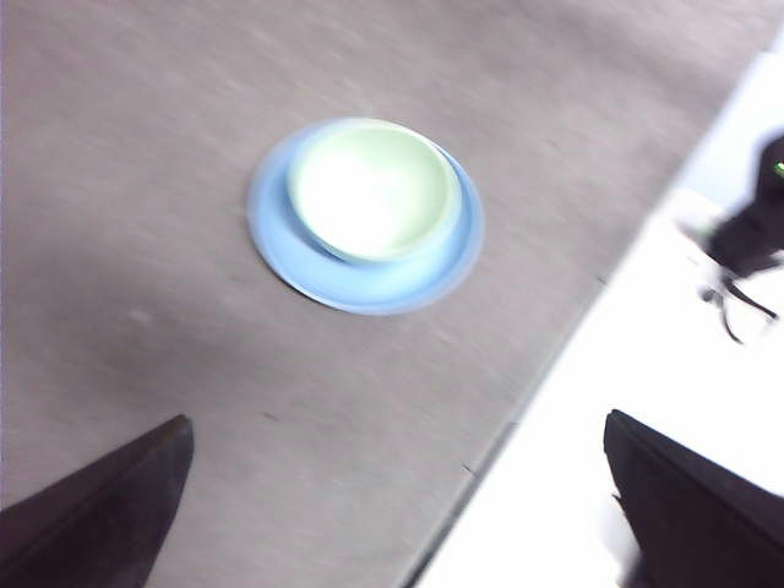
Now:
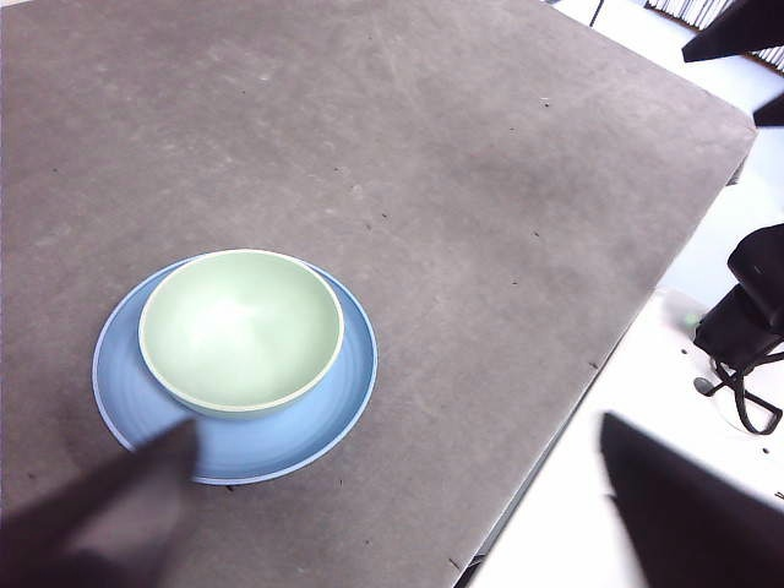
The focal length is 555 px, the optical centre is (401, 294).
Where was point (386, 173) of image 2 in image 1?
[396, 81]
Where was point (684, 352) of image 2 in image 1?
[690, 259]
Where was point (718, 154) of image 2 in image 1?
[755, 30]
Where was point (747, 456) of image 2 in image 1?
[740, 360]
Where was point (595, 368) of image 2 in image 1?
[601, 281]
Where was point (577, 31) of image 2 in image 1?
out of view
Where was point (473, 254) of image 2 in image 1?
[486, 168]
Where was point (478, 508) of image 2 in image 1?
[485, 417]
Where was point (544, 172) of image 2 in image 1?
[564, 65]
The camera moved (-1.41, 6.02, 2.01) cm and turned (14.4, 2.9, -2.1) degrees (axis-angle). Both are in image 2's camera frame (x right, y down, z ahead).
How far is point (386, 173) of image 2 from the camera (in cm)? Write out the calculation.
In image 1: (396, 81)
Lens distortion: small
With the camera's turn undone = (396, 81) rotated by (-14.4, -2.9, 2.1) degrees = (374, 229)
Parallax in y = 229 - 173 = 56 px
Pixels from centre = 229 - 294 = -65 px
Depth = (focal length * move down - pixels from centre * move ahead) / parallax = (555 * 6.02 - (-65) * 2.01) / 56 = (3341.1 - (-130.65)) / 56 = 3471.75 / 56 = 62.0 cm
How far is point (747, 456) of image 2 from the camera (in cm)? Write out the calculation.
In image 1: (740, 360)
Lens distortion: small
With the camera's turn undone = (740, 360) rotated by (-14.4, -2.9, 2.1) degrees = (718, 517)
Parallax in y = 517 - 456 = 61 px
Pixels from centre = 517 - 294 = 223 px
Depth = (focal length * move down - pixels from centre * move ahead) / parallax = (555 * 6.02 - 223 * 2.01) / 61 = (3341.1 - 448.23) / 61 = 2892.87 / 61 = 47.4 cm
